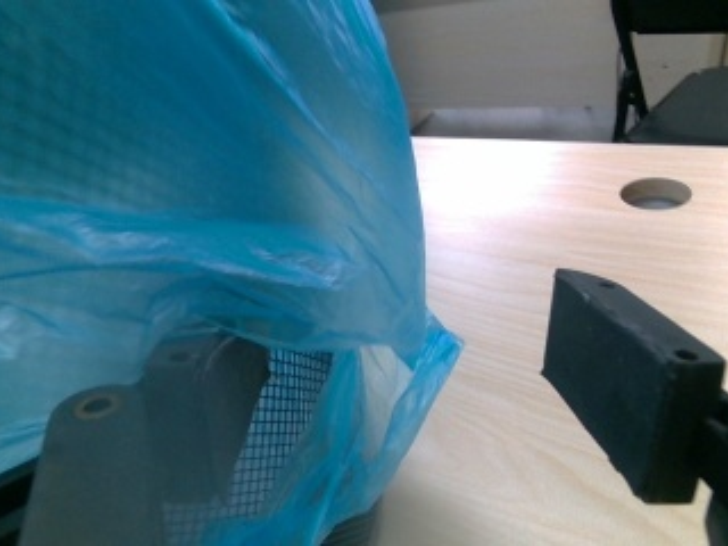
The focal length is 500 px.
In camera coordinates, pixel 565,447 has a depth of 25 centimetres.
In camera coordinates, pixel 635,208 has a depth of 39 centimetres.
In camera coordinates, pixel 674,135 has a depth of 89 centimetres.
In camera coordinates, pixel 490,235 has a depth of 40 centimetres.
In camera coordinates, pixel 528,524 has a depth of 22 centimetres.
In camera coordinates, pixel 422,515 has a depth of 24 centimetres.
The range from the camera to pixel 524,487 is 24 centimetres.
